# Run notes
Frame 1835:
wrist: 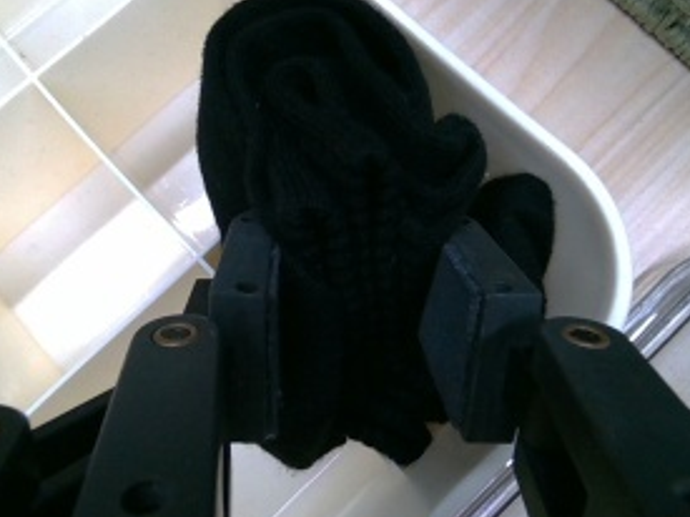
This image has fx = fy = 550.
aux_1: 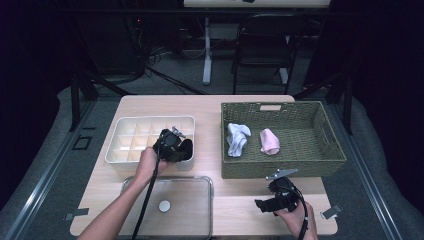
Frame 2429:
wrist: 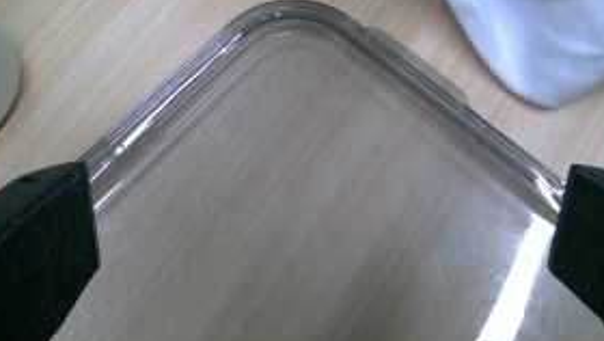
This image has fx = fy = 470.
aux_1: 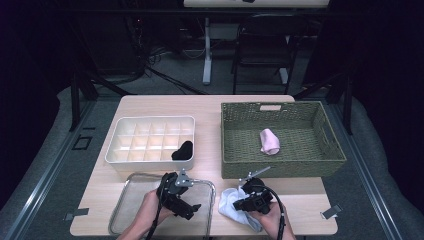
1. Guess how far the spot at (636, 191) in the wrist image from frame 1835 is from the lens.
175mm
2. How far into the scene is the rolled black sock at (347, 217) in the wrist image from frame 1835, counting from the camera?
85mm
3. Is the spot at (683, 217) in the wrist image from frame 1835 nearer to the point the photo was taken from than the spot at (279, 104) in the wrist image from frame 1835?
no
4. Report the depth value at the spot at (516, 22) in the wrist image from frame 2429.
163mm
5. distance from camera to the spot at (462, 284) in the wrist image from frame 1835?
81mm
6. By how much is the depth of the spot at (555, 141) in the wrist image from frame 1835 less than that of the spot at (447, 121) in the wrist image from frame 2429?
62mm
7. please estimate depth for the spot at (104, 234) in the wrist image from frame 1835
168mm
